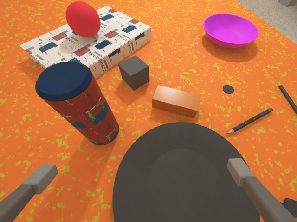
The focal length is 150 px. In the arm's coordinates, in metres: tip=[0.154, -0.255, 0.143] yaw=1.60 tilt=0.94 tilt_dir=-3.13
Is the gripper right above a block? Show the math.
Block: at (176, 101)
Going straight down, the gripper lands at: (152, 186)
Error right in the picture: about 0.043 m
Error up in the picture: about 0.134 m
Picture right, in the arm's axes = (cos(yaw), sin(yaw)) = (cos(1.60), sin(1.60)) = (-0.029, 1.000)
Picture up, in the arm's axes = (-sin(yaw), cos(yaw)) = (-1.000, -0.029)
Move = error right * picture right + error up * picture up = 0.043 * (-0.029, 1.000) + 0.134 * (-1.000, -0.029) = (-0.135, 0.039) m
Goal = tip + move = (0.154, -0.255) + (-0.135, 0.039) = (0.019, -0.216) m
Length of the move = sqrt((-0.135)^2 + 0.039^2) = 0.141 m
Lined up (within 0.02 m)? 0.141 >= 0.02, so no
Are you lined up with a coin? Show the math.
Coin: at (228, 89)
Going straight down, the gripper lands at: (152, 186)
Error right in the picture: about 0.162 m
Error up in the picture: about 0.182 m
Picture right, in the arm's axes = (cos(yaw), sin(yaw)) = (cos(1.60), sin(1.60)) = (-0.029, 1.000)
Picture up, in the arm's axes = (-sin(yaw), cos(yaw)) = (-1.000, -0.029)
Move = error right * picture right + error up * picture up = 0.162 * (-0.029, 1.000) + 0.182 * (-1.000, -0.029) = (-0.187, 0.157) m
Goal = tip + move = (0.154, -0.255) + (-0.187, 0.157) = (-0.033, -0.098) m
Length of the move = sqrt((-0.187)^2 + 0.157^2) = 0.244 m
Lined up (within 0.02 m)? 0.244 >= 0.02, so no
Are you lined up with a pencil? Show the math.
Pencil: at (250, 120)
Going straight down, the gripper lands at: (152, 186)
Error right in the picture: about 0.180 m
Error up in the picture: about 0.103 m
Picture right, in the arm's axes = (cos(yaw), sin(yaw)) = (cos(1.60), sin(1.60)) = (-0.029, 1.000)
Picture up, in the arm's axes = (-sin(yaw), cos(yaw)) = (-1.000, -0.029)
Move = error right * picture right + error up * picture up = 0.180 * (-0.029, 1.000) + 0.103 * (-1.000, -0.029) = (-0.108, 0.177) m
Goal = tip + move = (0.154, -0.255) + (-0.108, 0.177) = (0.046, -0.078) m
Length of the move = sqrt((-0.108)^2 + 0.177^2) = 0.207 m
Lined up (within 0.02 m)? 0.207 >= 0.02, so no
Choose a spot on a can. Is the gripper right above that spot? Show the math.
Can: at (78, 100)
Going straight down, the gripper lands at: (152, 186)
Error right in the picture: about -0.068 m
Error up in the picture: about 0.069 m
Picture right, in the arm's axes = (cos(yaw), sin(yaw)) = (cos(1.60), sin(1.60)) = (-0.029, 1.000)
Picture up, in the arm's axes = (-sin(yaw), cos(yaw)) = (-1.000, -0.029)
Move = error right * picture right + error up * picture up = -0.068 * (-0.029, 1.000) + 0.069 * (-1.000, -0.029) = (-0.067, -0.070) m
Goal = tip + move = (0.154, -0.255) + (-0.067, -0.070) = (0.087, -0.325) m
Length of the move = sqrt((-0.067)^2 + (-0.070)^2) = 0.097 m
Lined up (within 0.02 m)? 0.097 >= 0.02, so no
